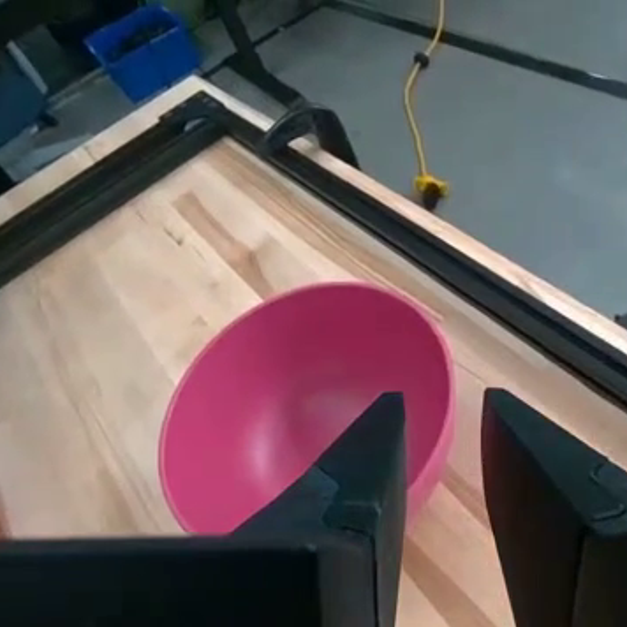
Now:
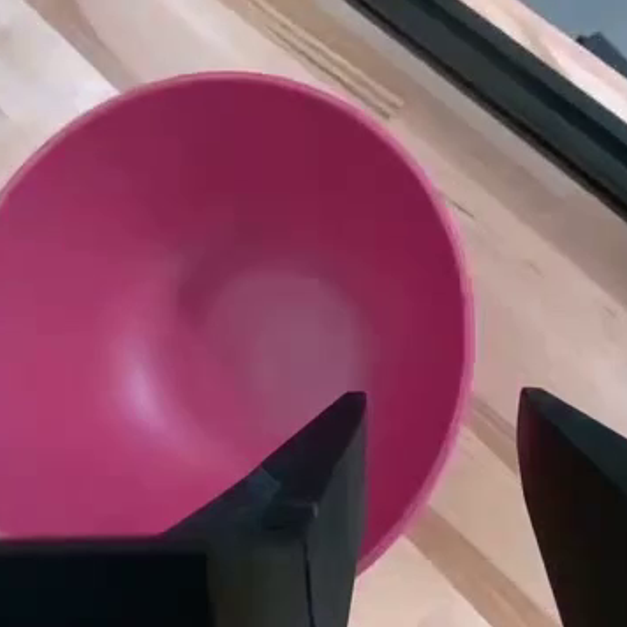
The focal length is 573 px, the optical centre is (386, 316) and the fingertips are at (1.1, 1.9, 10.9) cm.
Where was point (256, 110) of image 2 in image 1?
[351, 301]
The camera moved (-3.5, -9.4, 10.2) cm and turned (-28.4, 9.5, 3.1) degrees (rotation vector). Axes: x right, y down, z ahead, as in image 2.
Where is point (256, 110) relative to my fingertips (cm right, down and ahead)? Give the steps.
Match in image 1: (351, 301)
Lens distortion: small
With the camera's turn undone = (351, 301) rotated by (28.4, -9.5, -3.1) degrees = (229, -14)
Shift in y = -14 - 110 = -124 px
Pixels from centre = -14 - 316 = -330 px
Depth = (focal length * move down - pixels from centre * move ahead) / shift = (573 * (-9.4) - (-330) * 10.2) / (-124) = (-5386.2 - (-3366)) / (-124) = -2020.2 / (-124) = 16.3 cm
Right of the camera = (x - centre x) * depth / focal length = (256 - 386) * 16.3 / 573 = -3.7 cm
Down from the camera = (y - centre y) * depth / focal length = (110 - 316) * 16.3 / 573 = -5.9 cm
Offset = (right, down, depth) - fingertips = (-3.7, -5.9, 16.3) - (1.1, 1.9, 10.9) = (-4.8, -7.8, 5.4) cm
Between the fingers? no
